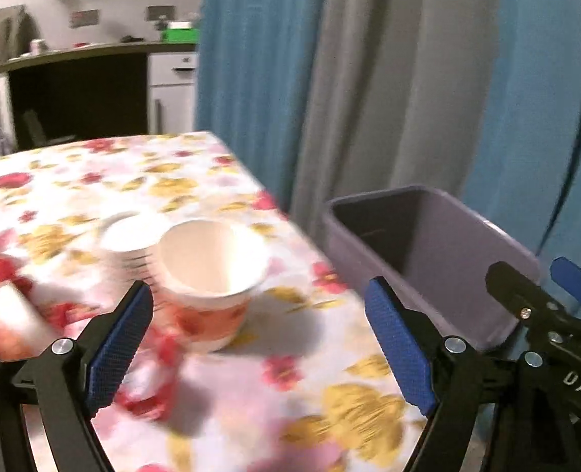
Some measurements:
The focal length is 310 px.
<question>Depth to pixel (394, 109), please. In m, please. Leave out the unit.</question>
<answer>0.432</answer>
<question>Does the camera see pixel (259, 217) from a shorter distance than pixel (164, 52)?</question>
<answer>Yes</answer>
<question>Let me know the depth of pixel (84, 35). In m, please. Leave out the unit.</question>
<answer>1.158</answer>
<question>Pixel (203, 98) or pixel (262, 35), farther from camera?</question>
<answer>pixel (203, 98)</answer>
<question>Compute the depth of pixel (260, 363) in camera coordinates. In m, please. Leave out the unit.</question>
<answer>0.214</answer>
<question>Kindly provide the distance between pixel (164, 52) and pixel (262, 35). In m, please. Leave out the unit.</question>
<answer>0.673</answer>
